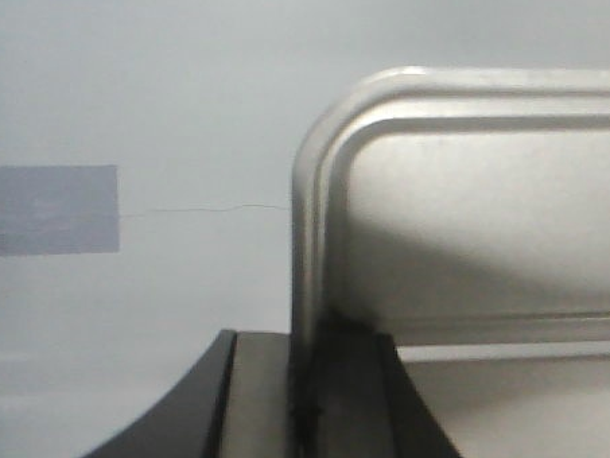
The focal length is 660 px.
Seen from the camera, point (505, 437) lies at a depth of 14.1 cm.
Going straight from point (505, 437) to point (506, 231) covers 4.6 cm.
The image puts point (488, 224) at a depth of 12.4 cm.
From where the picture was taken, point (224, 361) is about 10.7 cm away.
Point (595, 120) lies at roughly 12.4 cm from the camera.
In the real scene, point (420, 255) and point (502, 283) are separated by 1.8 cm, point to point.
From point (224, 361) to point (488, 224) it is 5.5 cm.
